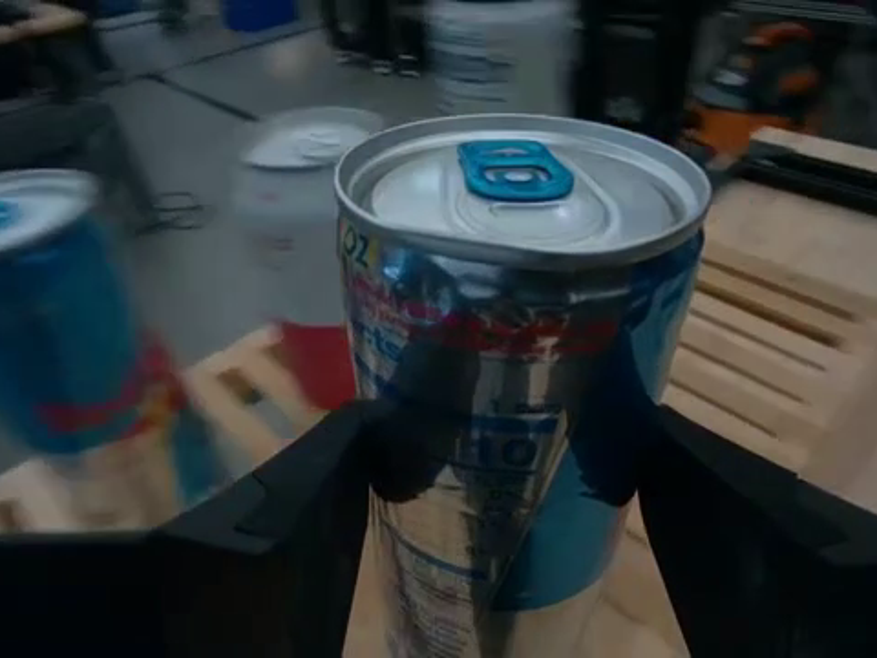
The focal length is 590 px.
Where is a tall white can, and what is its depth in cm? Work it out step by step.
Location: (503, 46)
Edges: (430, 57), (572, 57)
Size in the image = 572 - 430 = 142 px
Real size ~ 5.7 cm
Depth = focal length * real size / size in the image = 590 * 5.7 / 142 = 23.7 cm
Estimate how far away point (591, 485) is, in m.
0.083
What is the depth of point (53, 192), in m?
0.164
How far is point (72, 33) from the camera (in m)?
1.986
